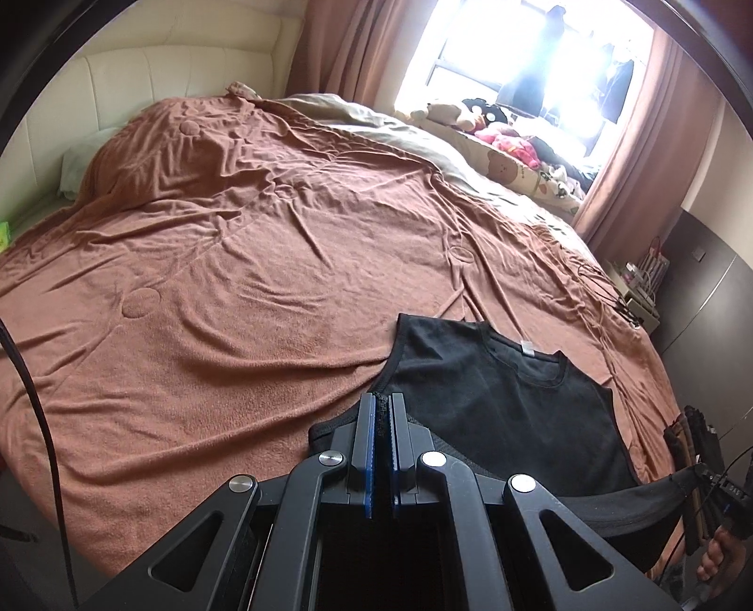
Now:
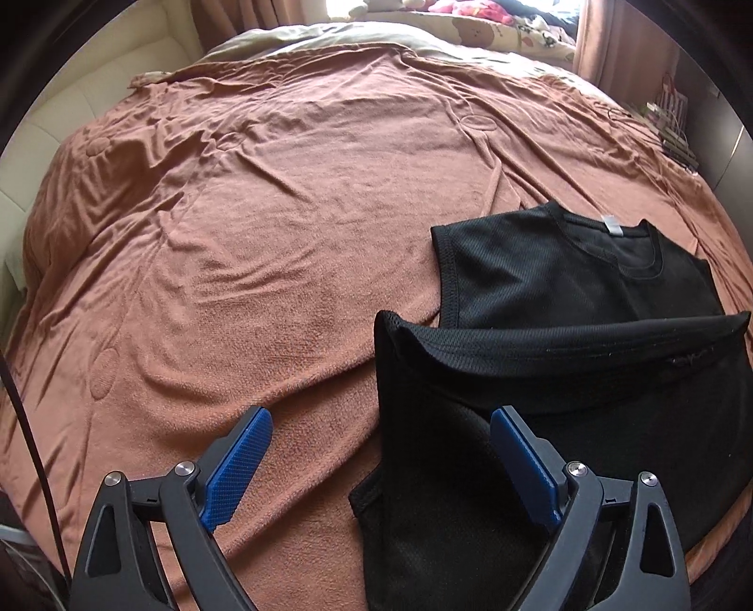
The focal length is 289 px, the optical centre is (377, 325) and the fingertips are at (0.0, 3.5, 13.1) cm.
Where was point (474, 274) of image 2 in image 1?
[415, 346]
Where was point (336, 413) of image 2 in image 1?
[313, 388]
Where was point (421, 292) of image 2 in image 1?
[381, 345]
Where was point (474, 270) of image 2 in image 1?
[415, 344]
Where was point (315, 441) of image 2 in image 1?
[296, 397]
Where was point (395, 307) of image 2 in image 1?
[363, 348]
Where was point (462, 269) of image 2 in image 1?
[409, 341]
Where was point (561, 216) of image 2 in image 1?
[487, 333]
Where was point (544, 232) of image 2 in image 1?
[470, 338]
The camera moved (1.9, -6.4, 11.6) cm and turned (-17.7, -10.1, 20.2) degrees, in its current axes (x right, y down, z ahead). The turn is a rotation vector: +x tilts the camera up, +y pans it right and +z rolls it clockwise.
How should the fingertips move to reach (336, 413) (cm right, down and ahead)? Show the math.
Same point in image 1: (313, 388)
Lens distortion: small
Without the rotation = (313, 388) rotated by (17.7, 10.1, -20.2) degrees = (374, 308)
Shift in y = 308 - 413 = -105 px
Pixels from centre = 308 - 325 = -17 px
Depth = (focal length * move down - pixels from centre * move ahead) / shift = (289 * (-6.4) - (-17) * 11.6) / (-105) = (-1849.6 - (-197.2)) / (-105) = -1652.4 / (-105) = 15.7 cm
Right of the camera: about -2.3 cm
Down from the camera: about 5.0 cm
From the fingertips = (right, down, depth) - fingertips = (-2.3, 5.0, 15.7) - (0.0, 3.5, 13.1) = (-2.3, 1.5, 2.6) cm
If I closed now, would that point be between the fingertips? no
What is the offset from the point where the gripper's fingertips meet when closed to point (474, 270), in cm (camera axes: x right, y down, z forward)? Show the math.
Same point in image 1: (415, 344)
Lens distortion: too large to triangulate
Depth by eye: about 19.3 cm
Right of the camera: about 6.8 cm
Down from the camera: about -3.9 cm
From the fingertips = (right, down, depth) - fingertips = (6.8, -3.9, 19.3) - (0.0, 3.5, 13.1) = (6.8, -7.4, 6.2) cm
If I closed now, would that point be between the fingertips? no
